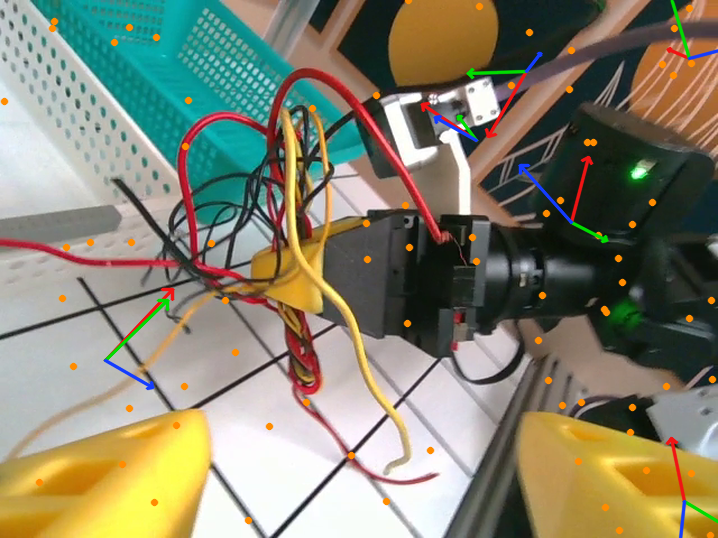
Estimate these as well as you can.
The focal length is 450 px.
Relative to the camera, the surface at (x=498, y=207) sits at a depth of seventy-one centimetres.
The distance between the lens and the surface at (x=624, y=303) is twenty-four centimetres.
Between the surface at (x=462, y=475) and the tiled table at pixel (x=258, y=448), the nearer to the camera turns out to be the tiled table at pixel (x=258, y=448).
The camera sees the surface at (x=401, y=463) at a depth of thirty-seven centimetres.
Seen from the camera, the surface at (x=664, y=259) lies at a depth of twenty-three centimetres.
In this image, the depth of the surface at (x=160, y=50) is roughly sixty centimetres.
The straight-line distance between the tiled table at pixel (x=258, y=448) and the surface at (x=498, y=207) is fifty-four centimetres.
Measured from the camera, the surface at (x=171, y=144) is thirty-nine centimetres away.
